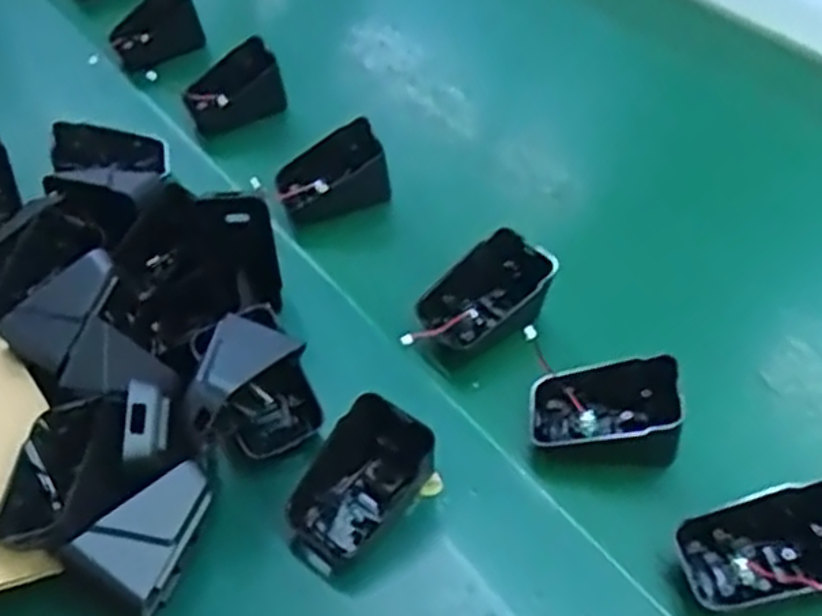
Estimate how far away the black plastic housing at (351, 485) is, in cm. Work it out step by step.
Edges: (409, 413), (305, 561)
Physical size ≈ 8.1 cm
Size in the image = sqrt((409 - 305)^2 + (561 - 413)^2) = 181 px
Focal length ≈ 880 px
Depth = focal length * physical size / size in the image = 880 * 8.1 / 181 = 39.4 cm
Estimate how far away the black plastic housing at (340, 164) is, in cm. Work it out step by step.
Edges: (275, 188), (385, 154)
Physical size ≈ 7.0 cm
Size in the image = sqrt((385 - 275)^2 + (188 - 154)^2) = 115 px
Depth = focal length * physical size / size in the image = 880 * 7.0 / 115 = 53.6 cm
